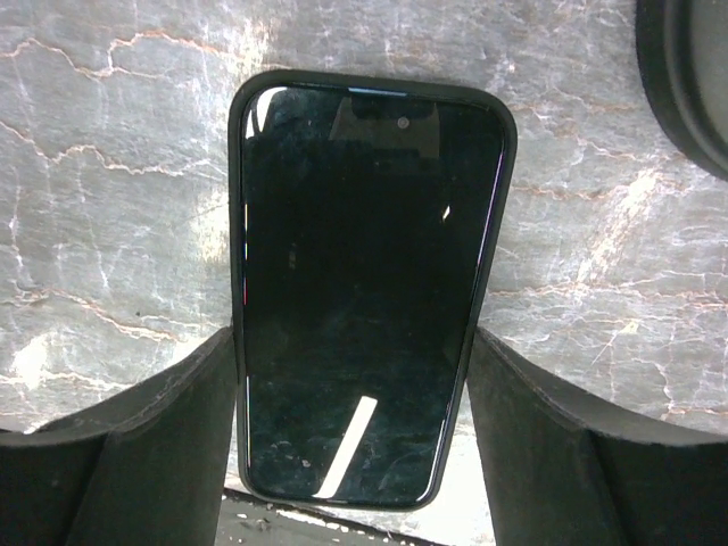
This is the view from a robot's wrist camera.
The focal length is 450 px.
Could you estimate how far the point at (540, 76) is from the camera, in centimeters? roughly 11.8 cm
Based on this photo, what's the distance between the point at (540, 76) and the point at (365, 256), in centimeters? roughly 6.8 cm
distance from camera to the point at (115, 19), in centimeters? roughly 11.4 cm
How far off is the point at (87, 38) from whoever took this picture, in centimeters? roughly 11.6 cm
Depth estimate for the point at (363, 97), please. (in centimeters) roughly 11.6 cm
